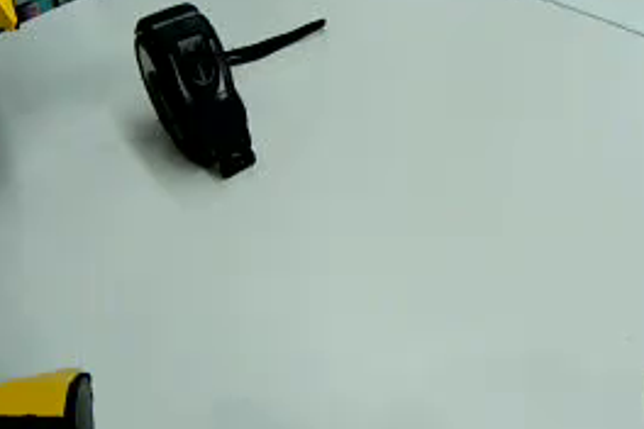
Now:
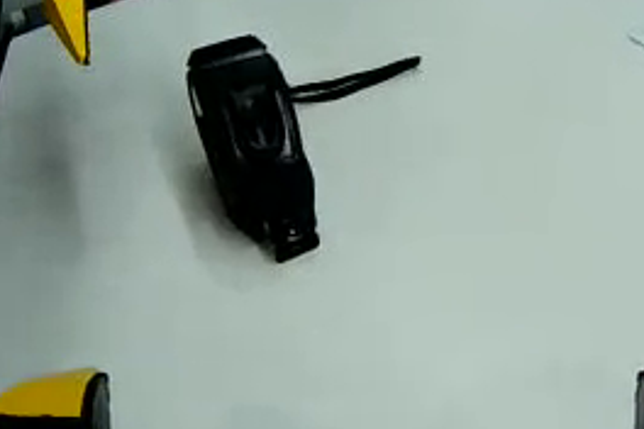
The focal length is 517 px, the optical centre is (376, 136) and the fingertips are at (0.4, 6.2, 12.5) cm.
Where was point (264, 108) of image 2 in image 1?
[203, 52]
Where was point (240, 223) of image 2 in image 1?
[190, 154]
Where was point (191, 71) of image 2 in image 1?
[139, 36]
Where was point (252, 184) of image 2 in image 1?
[196, 119]
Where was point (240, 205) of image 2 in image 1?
[188, 139]
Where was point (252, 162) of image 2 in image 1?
[196, 98]
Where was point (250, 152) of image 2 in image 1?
[194, 89]
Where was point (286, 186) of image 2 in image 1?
[224, 120]
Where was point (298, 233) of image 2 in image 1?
[238, 153]
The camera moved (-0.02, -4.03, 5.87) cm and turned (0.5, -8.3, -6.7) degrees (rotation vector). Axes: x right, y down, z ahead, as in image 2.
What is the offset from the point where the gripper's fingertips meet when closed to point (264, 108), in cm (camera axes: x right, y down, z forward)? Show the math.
Same point in image 1: (203, 52)
Lens distortion: too large to triangulate
Depth by eye ~ 23.1 cm
Right of the camera = (x - centre x) * depth / focal length = (264 - 376) * 23.1 / 517 = -5.0 cm
Down from the camera = (y - centre y) * depth / focal length = (108 - 136) * 23.1 / 517 = -1.3 cm
From the fingertips = (right, down, depth) - fingertips = (-5.0, -1.3, 23.1) - (0.4, 6.2, 12.5) = (-5.4, -7.5, 10.6) cm
Would closing now pinch that exact spot? no
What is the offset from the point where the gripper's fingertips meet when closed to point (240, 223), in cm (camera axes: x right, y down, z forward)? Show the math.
Same point in image 1: (190, 154)
Lens distortion: small
Without the rotation = (190, 154) rotated by (-0.5, 8.3, 6.7) degrees = (270, 141)
Parallax in y = 141 - 223 = -82 px
Pixels from centre = 141 - 136 = 5 px
Depth = (focal length * move down - pixels from centre * move ahead) / parallax = (517 * (-4.03) - 5 * 5.87) / (-82) = (-2083.51 - 29.35) / (-82) = -2112.86 / (-82) = 25.8 cm
Right of the camera ~ -7.0 cm
Down from the camera ~ 4.4 cm
From the fingertips = (right, down, depth) - fingertips = (-7.0, 4.4, 25.8) - (0.4, 6.2, 12.5) = (-7.4, -1.8, 13.3) cm
Would closing now pinch that exact spot? no
